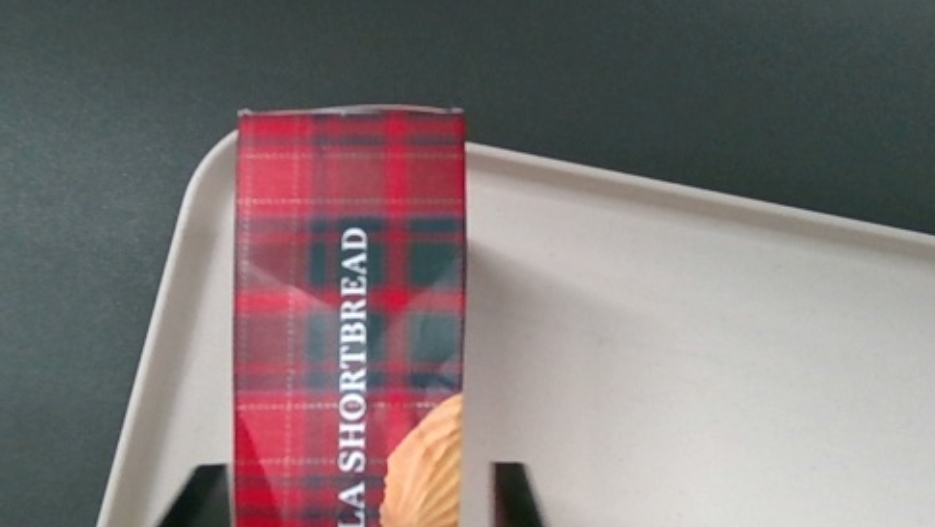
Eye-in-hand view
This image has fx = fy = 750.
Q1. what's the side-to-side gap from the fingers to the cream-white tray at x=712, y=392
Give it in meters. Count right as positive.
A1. 0.103

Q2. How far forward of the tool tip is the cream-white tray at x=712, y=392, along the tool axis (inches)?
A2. 2.3

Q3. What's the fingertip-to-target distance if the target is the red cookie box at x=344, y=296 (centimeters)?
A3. 5.8

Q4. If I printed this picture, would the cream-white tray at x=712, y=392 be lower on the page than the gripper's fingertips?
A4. no

